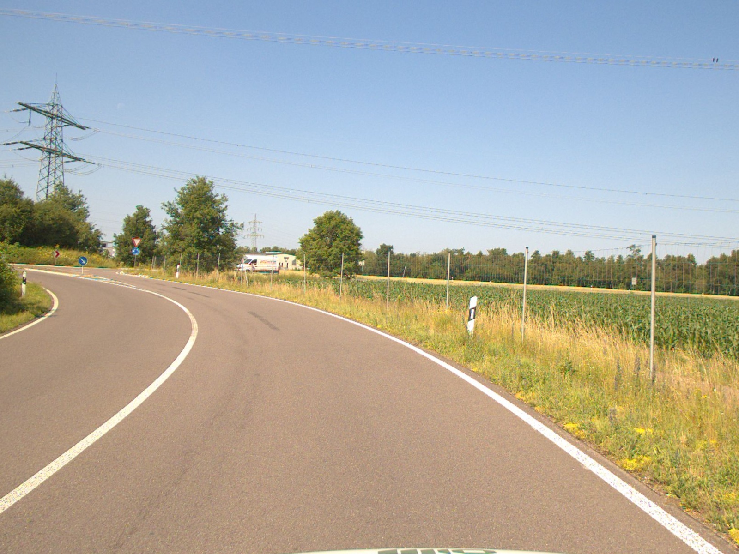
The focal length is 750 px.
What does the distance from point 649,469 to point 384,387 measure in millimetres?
4816

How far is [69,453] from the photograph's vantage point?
21.1ft

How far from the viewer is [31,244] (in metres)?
75.0

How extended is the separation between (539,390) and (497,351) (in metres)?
4.52

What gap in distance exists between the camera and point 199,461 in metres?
6.23

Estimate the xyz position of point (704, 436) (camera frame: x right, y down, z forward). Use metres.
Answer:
(3.06, 1.39, 6.72)

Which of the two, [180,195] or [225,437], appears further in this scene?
[180,195]

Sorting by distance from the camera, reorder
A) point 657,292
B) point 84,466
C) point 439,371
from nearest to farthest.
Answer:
point 84,466 → point 657,292 → point 439,371

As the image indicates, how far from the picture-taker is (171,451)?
21.5 ft

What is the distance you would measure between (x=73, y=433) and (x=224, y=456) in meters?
1.90

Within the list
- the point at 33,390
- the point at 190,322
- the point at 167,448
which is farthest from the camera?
the point at 190,322

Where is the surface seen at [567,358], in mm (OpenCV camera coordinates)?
(2885, 1125, 10744)

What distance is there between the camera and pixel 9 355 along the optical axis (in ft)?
45.5

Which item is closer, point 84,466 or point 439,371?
point 84,466

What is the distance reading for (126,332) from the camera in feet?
60.3

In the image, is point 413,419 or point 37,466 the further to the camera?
point 413,419

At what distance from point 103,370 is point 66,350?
325 cm

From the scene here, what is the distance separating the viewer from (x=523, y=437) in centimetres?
691

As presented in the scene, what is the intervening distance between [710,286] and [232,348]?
31.7 feet

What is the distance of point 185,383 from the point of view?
10.4 m

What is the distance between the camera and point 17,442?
7.01 m

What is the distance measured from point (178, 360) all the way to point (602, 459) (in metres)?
8.54

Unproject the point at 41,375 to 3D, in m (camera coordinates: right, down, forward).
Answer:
(-4.93, 1.41, 11.43)
